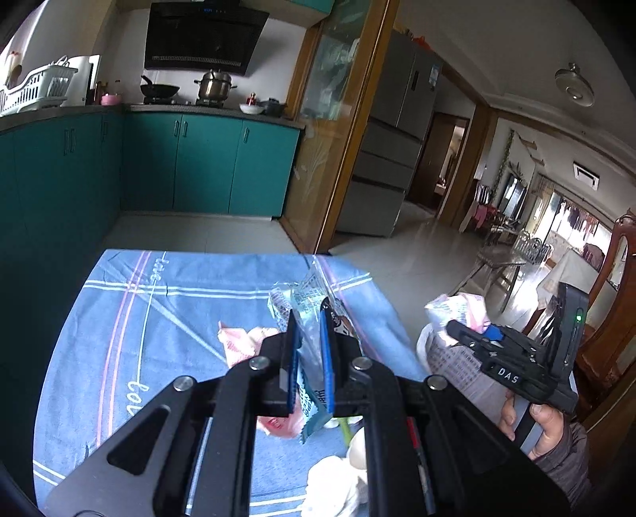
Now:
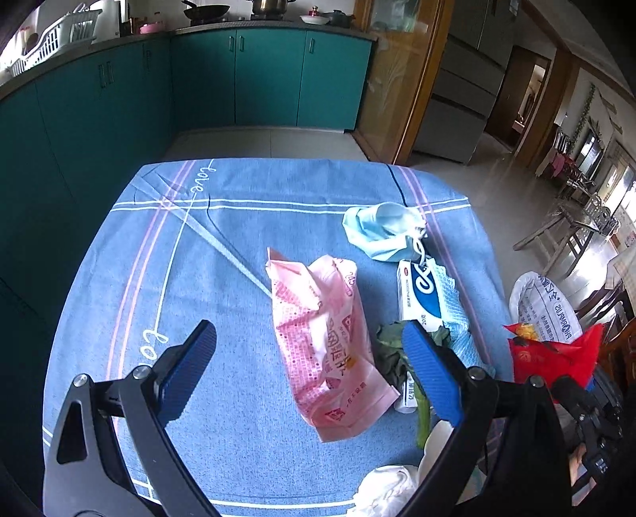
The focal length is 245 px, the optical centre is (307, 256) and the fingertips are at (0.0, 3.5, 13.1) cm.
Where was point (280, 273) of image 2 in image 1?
[228, 336]
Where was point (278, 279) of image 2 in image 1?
[228, 339]
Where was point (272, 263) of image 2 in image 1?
[223, 331]
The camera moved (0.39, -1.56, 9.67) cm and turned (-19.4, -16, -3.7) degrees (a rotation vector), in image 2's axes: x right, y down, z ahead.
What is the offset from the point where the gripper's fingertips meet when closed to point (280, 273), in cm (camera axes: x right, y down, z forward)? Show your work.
Match in image 1: (228, 336)
Lens distortion: too large to triangulate
Depth ≈ 14.6 cm
Right of the camera = (x - centre x) × depth / focal length = (280 - 307) × 14.6 / 245 = -1.6 cm
Down from the camera = (y - centre y) × depth / focal length = (273 - 256) × 14.6 / 245 = 1.0 cm
Offset = (right, down, depth) - fingertips = (-1.6, 1.0, 14.6) - (0.0, 3.5, 13.1) = (-1.6, -2.5, 1.5) cm
Is that point where the fingertips would close? no
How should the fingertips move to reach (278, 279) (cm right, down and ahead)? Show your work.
Match in image 1: (228, 339)
Lens distortion: too large to triangulate
Depth ≈ 14.5 cm
Right of the camera = (x - centre x) × depth / focal length = (278 - 307) × 14.5 / 245 = -1.7 cm
Down from the camera = (y - centre y) × depth / focal length = (279 - 256) × 14.5 / 245 = 1.4 cm
Offset = (right, down, depth) - fingertips = (-1.7, 1.4, 14.5) - (0.0, 3.5, 13.1) = (-1.7, -2.1, 1.4) cm
Is that point where the fingertips would close? no
